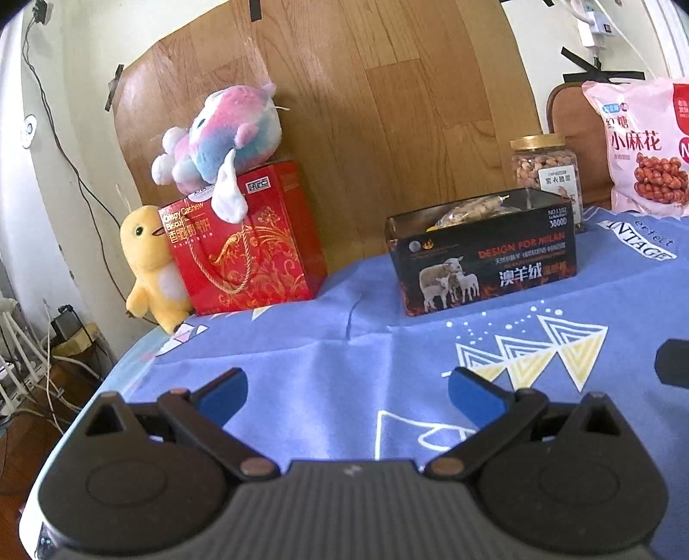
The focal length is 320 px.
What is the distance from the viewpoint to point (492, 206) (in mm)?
385

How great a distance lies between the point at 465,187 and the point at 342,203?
20.7cm

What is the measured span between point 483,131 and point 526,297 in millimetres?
304

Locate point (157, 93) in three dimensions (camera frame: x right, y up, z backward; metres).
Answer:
(-0.369, 0.385, -0.434)

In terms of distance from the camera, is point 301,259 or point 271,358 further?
point 301,259

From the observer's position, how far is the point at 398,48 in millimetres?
382

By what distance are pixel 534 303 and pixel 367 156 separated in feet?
1.130

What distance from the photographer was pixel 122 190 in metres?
0.527

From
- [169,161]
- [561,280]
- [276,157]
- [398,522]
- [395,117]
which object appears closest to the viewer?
[398,522]

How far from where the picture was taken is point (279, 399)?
10.53 inches

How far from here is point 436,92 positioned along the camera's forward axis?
0.413 meters

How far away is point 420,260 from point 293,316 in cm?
17.9

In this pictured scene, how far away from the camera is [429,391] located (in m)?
0.227

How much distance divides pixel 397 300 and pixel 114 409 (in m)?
0.321

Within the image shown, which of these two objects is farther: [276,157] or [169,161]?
[276,157]

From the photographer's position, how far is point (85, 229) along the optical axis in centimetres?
50.8

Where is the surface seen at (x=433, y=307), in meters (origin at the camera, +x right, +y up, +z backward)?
(0.083, -0.011, -0.323)

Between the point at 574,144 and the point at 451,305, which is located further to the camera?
the point at 574,144

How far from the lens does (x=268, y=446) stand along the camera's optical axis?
0.719 feet

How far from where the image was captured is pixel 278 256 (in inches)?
16.93

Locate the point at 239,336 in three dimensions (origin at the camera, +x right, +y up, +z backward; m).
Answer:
(-0.144, -0.052, -0.391)

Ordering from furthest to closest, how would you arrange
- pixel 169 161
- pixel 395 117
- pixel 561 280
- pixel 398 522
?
pixel 395 117
pixel 169 161
pixel 561 280
pixel 398 522

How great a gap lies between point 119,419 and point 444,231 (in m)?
0.287
